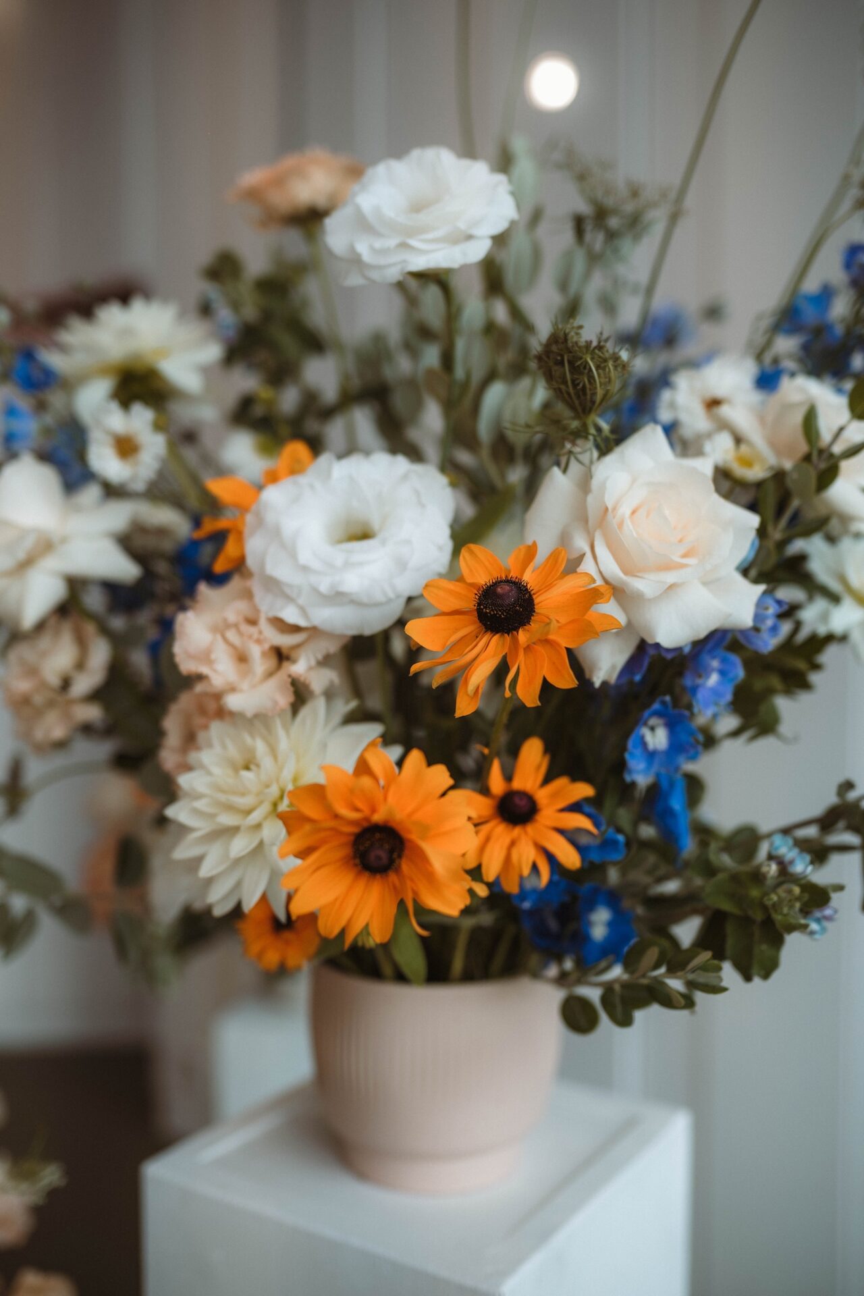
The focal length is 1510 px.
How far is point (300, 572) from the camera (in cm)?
77.8
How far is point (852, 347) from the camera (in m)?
0.963
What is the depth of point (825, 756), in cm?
123.2
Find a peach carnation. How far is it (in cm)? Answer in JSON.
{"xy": [249, 651], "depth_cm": 80.7}
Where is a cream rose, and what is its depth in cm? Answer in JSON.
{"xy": [649, 546], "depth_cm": 73.6}
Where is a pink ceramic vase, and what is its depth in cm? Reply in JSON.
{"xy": [432, 1074], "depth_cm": 92.2}
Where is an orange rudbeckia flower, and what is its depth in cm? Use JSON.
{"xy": [509, 621], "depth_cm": 70.1}
